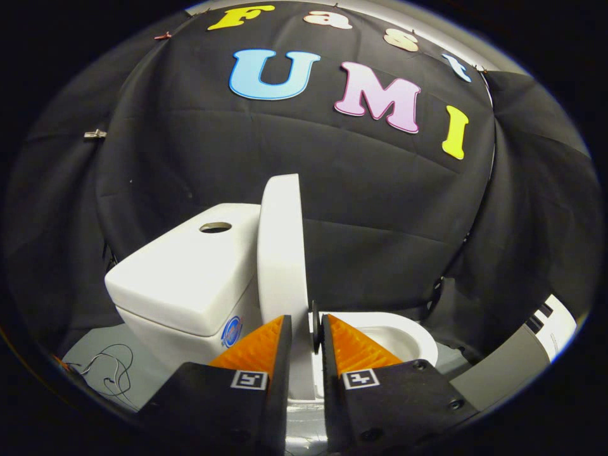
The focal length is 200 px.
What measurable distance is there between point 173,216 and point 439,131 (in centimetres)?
124.6

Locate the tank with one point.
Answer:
[184,279]

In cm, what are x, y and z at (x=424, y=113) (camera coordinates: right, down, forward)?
(52.4, -58.2, 63.6)

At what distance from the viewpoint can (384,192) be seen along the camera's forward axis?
0.774 m

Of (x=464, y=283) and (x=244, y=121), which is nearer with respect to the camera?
(x=244, y=121)

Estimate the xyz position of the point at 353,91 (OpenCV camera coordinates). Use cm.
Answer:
(18.5, -60.3, 59.2)

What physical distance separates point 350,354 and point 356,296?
0.989 metres

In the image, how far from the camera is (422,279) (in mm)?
1006

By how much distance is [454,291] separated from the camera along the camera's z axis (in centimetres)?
98.7

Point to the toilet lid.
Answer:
[280, 253]

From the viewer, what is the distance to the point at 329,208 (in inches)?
30.65

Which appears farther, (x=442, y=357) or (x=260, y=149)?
(x=442, y=357)

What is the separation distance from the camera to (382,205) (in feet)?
2.609

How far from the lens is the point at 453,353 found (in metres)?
0.786

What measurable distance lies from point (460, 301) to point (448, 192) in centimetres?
79.8

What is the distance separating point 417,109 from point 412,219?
22.94 inches

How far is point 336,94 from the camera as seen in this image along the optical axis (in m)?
0.596

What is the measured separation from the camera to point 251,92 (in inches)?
22.11
